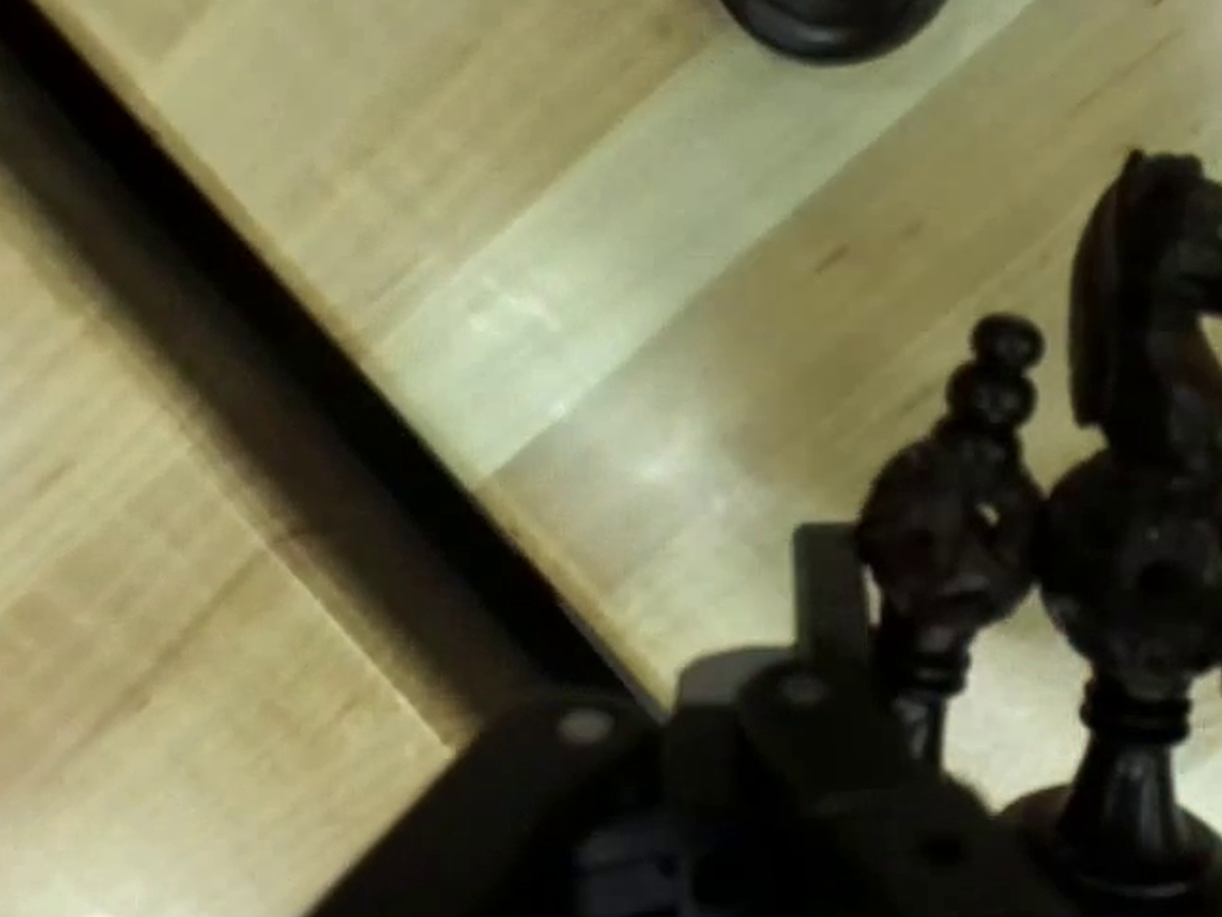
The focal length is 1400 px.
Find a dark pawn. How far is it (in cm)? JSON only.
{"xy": [946, 519], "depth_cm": 15.5}
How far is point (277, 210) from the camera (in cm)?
21.2
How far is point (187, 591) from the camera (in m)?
0.226
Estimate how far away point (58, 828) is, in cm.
23.6
